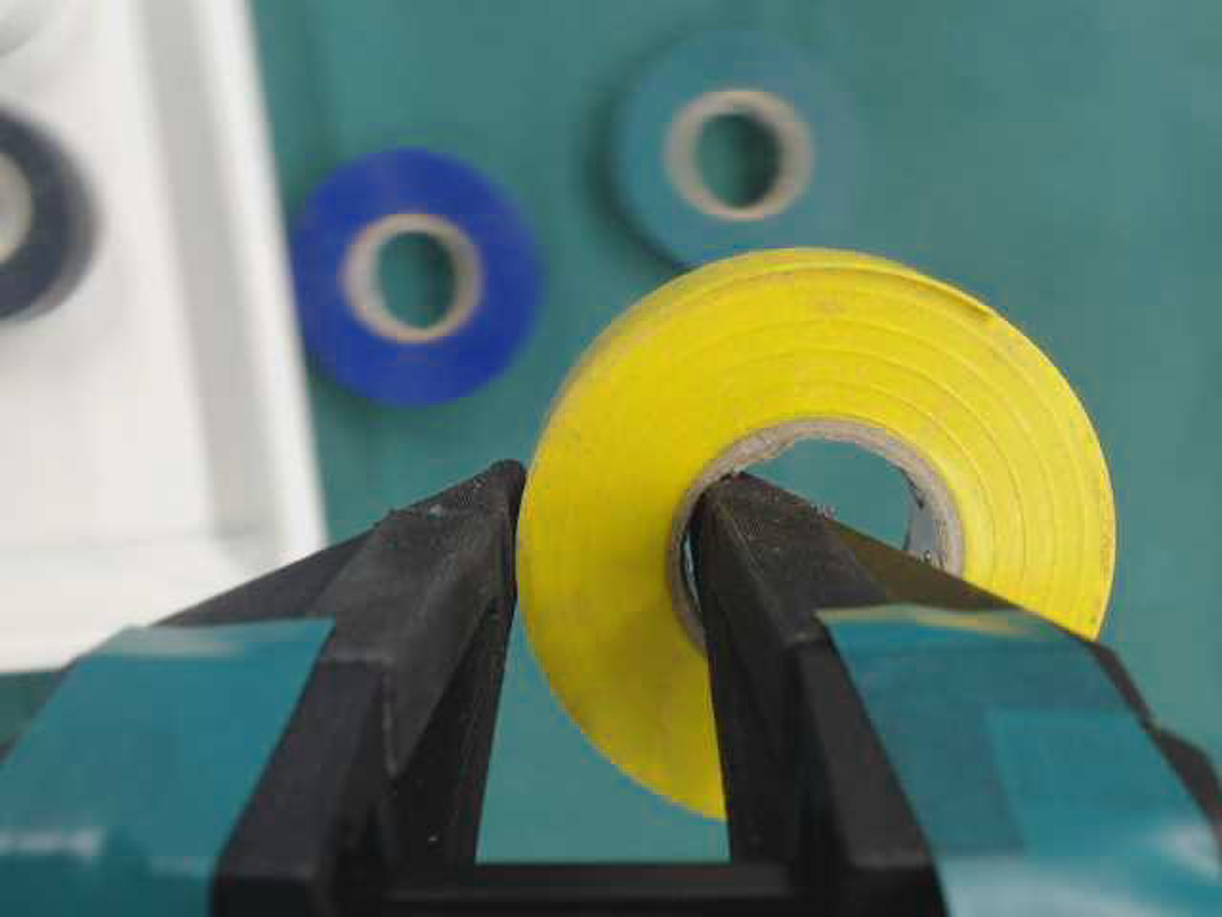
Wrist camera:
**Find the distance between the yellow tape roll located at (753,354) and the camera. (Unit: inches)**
I'd say 5 in.

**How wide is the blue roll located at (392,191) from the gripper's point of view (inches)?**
3 in or so.

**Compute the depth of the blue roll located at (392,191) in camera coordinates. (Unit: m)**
About 0.36 m from the camera.

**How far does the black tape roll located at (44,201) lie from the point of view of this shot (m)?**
Close to 0.35 m.

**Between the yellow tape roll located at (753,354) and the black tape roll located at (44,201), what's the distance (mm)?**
About 284 mm apart.

